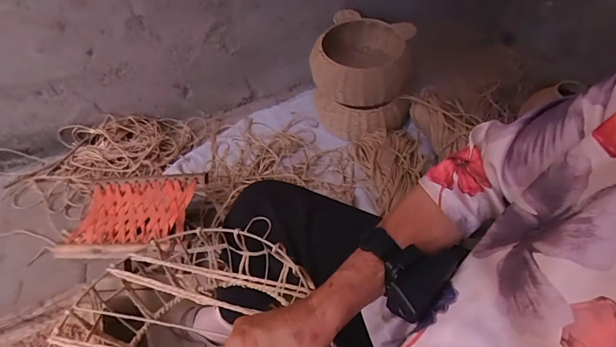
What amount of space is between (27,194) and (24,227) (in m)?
0.126

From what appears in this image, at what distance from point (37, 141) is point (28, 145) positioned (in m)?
0.033

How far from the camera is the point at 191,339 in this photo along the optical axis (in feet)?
2.743

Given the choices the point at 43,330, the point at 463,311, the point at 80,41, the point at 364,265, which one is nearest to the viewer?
the point at 463,311

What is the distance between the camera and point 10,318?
812 mm

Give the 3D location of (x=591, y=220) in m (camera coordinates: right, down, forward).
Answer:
(0.166, 0.028, 0.208)

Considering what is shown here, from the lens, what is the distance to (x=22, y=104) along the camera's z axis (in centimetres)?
111.6

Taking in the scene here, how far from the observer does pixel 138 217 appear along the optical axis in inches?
34.31

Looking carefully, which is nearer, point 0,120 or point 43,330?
point 43,330

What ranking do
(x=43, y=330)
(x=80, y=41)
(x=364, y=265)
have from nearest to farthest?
(x=364, y=265), (x=43, y=330), (x=80, y=41)

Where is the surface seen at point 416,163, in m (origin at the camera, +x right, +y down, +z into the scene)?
(0.331, -0.032, 1.105)

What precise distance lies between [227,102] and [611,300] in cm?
132.2

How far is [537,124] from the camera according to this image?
0.298 m

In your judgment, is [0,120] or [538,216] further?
[0,120]

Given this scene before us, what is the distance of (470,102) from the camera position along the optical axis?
1.214 metres

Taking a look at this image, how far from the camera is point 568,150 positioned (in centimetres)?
25.0

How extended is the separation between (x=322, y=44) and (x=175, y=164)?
2.031ft

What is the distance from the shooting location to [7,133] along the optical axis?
3.816 feet

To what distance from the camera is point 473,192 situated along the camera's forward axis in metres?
0.343

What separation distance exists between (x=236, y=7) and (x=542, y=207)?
3.532ft

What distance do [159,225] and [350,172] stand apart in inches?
22.24

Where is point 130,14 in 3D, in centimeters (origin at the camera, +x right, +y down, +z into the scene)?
(-49.1, -44.0, 103.7)
